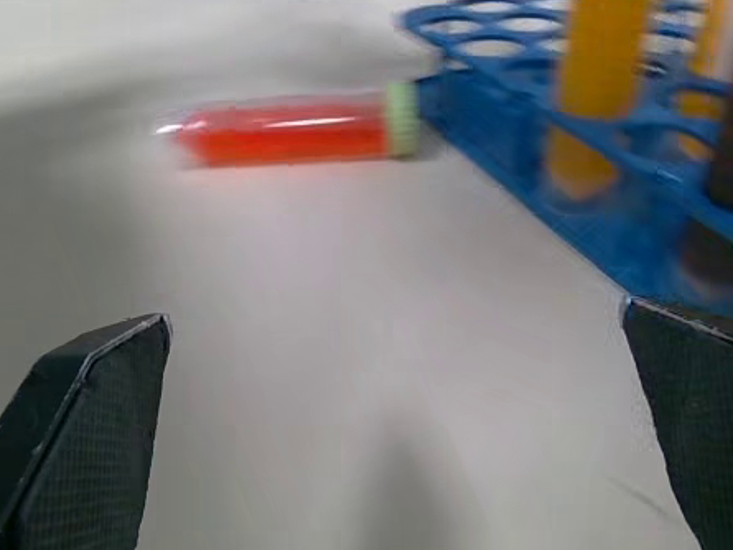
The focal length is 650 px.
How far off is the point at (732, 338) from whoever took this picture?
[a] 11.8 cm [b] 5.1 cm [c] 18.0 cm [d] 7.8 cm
d
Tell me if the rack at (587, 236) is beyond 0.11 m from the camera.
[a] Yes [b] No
a
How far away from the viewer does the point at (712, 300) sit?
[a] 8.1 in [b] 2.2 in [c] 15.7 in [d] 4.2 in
a
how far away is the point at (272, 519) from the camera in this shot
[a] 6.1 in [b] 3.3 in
a
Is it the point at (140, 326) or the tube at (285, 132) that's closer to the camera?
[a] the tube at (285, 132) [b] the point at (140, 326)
b
